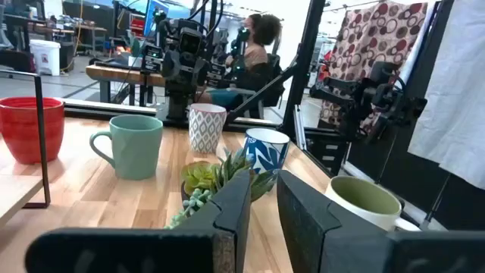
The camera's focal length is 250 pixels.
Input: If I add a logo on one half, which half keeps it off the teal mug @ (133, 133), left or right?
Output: right
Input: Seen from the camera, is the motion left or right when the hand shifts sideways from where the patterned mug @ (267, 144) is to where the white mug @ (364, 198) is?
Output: right
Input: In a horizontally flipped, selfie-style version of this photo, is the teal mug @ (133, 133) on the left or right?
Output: right
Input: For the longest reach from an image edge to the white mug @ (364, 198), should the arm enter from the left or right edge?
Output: left
